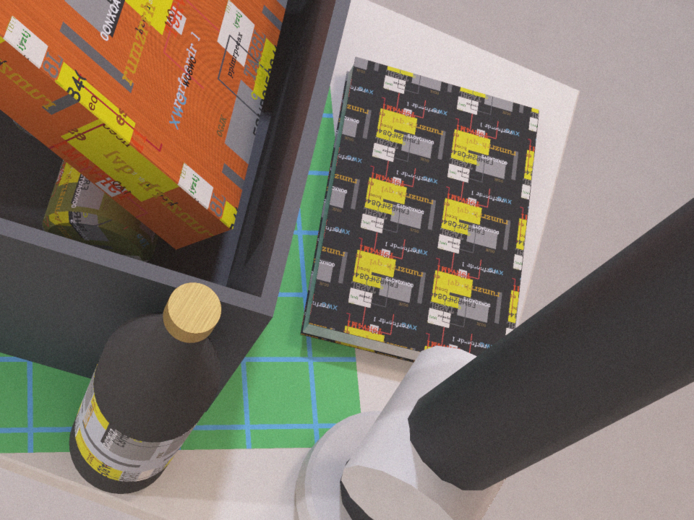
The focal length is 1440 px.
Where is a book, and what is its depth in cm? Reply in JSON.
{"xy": [421, 217], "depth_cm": 118.1}
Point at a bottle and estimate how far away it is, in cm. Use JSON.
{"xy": [147, 393], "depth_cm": 86.8}
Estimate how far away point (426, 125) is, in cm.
121.5
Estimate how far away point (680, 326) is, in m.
0.640
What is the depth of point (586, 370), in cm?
71.4
